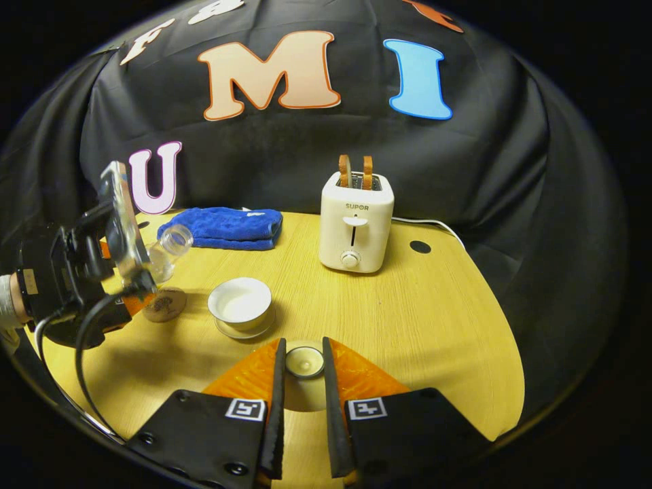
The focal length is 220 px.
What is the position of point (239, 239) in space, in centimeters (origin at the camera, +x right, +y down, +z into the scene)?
(-20.0, -1.4, 47.6)

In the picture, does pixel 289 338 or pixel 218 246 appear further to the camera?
pixel 218 246

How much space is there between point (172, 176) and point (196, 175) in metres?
0.089

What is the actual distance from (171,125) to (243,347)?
28.93 inches

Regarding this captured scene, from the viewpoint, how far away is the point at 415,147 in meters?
0.471

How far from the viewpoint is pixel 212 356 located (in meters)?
0.231

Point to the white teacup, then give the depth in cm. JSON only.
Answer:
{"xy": [240, 302], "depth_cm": 29.0}

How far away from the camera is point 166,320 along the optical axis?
0.269 meters

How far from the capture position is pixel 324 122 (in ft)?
1.582

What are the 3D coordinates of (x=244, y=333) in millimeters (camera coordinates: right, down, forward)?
(-109, 138, 257)

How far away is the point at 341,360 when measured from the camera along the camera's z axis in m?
0.109

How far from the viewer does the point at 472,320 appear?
29.1cm

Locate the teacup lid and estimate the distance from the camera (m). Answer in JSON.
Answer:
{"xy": [305, 362], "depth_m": 0.119}

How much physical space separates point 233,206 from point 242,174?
0.138 m

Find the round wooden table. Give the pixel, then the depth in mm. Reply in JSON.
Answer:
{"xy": [433, 325], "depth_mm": 291}

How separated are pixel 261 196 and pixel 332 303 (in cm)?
46.0

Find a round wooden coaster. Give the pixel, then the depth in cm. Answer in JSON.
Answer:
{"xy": [164, 305], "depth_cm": 29.2}

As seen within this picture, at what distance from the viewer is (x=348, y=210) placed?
1.119 ft

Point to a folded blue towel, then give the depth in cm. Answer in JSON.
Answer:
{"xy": [222, 227], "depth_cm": 51.3}

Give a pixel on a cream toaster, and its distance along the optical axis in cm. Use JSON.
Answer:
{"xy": [354, 224], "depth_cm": 33.5}

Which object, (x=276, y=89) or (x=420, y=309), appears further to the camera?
(x=276, y=89)

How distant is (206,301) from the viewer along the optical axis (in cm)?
32.7

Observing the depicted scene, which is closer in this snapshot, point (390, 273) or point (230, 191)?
point (390, 273)
